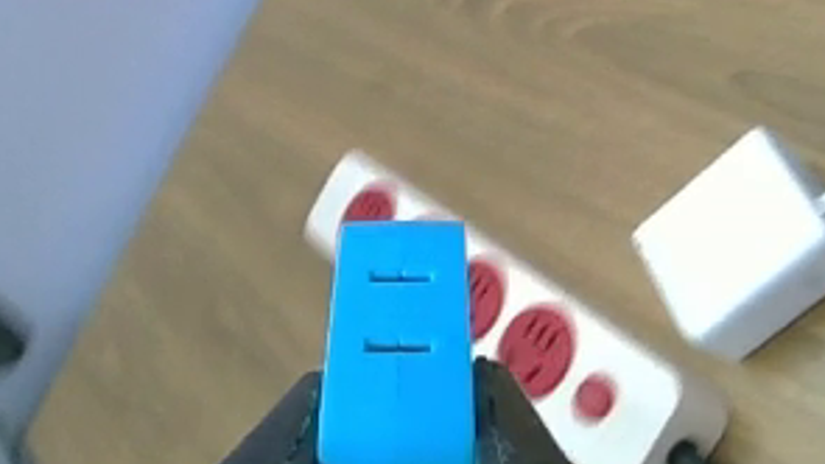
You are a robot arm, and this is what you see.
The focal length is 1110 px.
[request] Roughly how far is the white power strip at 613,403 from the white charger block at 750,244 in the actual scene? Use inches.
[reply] ~2.7 inches
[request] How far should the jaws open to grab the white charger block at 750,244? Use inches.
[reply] ~2.3 inches
